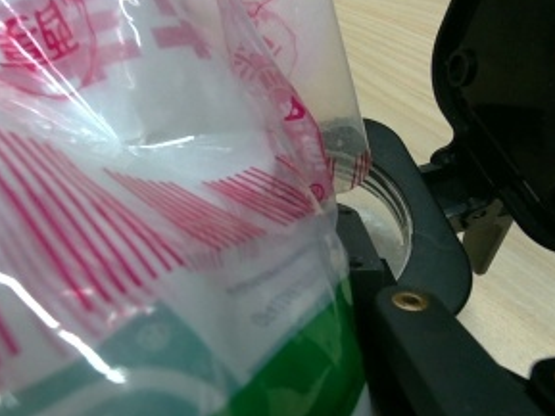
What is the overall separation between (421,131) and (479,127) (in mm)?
130

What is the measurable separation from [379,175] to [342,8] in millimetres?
254

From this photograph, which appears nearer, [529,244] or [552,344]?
[552,344]

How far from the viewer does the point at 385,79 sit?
26.8 centimetres

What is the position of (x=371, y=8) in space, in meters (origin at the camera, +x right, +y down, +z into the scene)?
(0.071, -0.152, 0.315)

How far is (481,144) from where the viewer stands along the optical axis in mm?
113

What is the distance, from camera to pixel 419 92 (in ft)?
0.85

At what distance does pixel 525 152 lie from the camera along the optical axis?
100 millimetres

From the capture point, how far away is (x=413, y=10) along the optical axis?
308 mm

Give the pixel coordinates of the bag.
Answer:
(64,171)

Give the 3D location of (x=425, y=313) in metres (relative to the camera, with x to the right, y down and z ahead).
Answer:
(0.024, 0.017, 0.067)

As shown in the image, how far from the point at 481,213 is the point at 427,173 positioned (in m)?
0.02

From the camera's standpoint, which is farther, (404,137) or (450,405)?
(404,137)

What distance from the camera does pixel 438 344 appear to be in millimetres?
60

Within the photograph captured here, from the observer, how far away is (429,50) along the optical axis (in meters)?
0.28

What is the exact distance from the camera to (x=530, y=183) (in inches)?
3.88

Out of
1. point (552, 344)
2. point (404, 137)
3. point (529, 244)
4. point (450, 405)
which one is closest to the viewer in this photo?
point (450, 405)

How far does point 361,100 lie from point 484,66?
0.504 ft
